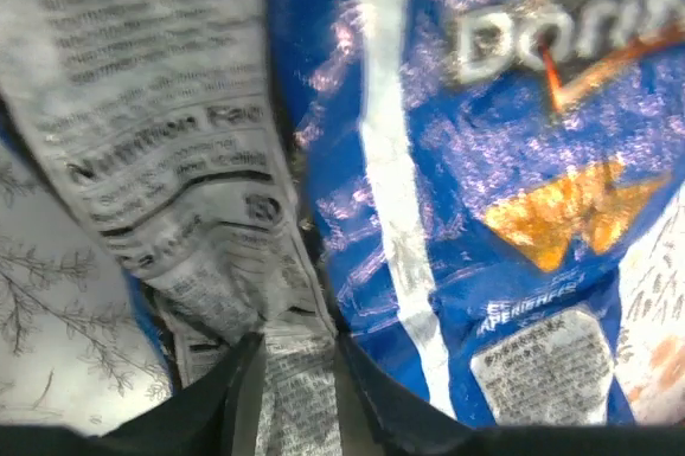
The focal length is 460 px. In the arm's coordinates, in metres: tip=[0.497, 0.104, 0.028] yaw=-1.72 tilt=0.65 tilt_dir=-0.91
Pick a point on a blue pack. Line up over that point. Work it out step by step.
Blue pack: at (491, 139)
Going straight down, the gripper lands at: (297, 342)
Offset right in the picture ≈ 0.048 m
Offset up in the picture ≈ 0.064 m
Picture right, in the arm's axes = (cos(yaw), sin(yaw)) = (cos(-1.72), sin(-1.72)) = (-0.149, -0.989)
Picture up, in the arm's axes = (-sin(yaw), cos(yaw)) = (0.989, -0.149)
Move = offset right · picture right + offset up · picture up = 0.048 · (-0.149, -0.989) + 0.064 · (0.989, -0.149) = (0.056, -0.057) m
Goal = tip + move = (0.497, 0.104) + (0.056, -0.057) = (0.553, 0.047) m
Length of the move = √(0.056² + (-0.057)²) = 0.080 m
Lined up already (within 0.02 m)? 0.080 ≥ 0.02, so no
